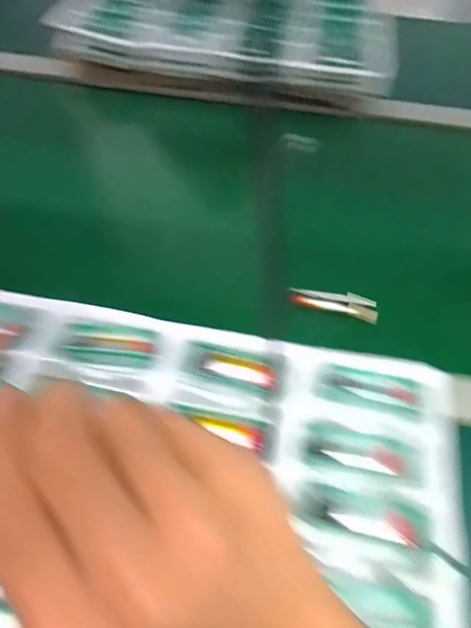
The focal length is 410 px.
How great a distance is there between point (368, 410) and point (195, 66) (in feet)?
1.808

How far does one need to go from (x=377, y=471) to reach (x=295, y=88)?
54.2cm

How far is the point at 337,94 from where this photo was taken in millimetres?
606

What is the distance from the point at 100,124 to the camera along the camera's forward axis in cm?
69.2

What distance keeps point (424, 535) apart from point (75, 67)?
0.728m

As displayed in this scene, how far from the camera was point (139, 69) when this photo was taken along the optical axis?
631 millimetres

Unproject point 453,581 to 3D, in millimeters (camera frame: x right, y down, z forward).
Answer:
(136, 167, 242)

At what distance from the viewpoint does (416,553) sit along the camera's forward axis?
25.7 cm

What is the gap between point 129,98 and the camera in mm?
658

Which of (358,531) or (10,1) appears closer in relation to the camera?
(358,531)

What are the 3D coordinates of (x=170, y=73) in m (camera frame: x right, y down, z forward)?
(-0.094, -0.352, 0.625)

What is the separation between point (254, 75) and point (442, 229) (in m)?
0.380

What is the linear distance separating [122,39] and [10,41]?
367 millimetres

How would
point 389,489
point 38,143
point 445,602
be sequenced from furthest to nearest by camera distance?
point 38,143 → point 389,489 → point 445,602

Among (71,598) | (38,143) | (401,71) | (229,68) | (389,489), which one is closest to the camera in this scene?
(71,598)

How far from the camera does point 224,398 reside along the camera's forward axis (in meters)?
0.338

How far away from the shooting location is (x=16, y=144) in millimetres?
699

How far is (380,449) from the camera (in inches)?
11.78

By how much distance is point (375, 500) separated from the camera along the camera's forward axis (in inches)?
11.03

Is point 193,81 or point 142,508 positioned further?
point 193,81

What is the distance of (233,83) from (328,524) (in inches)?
23.59

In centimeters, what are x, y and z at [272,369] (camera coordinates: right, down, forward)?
(3.2, 4.9, 34.7)
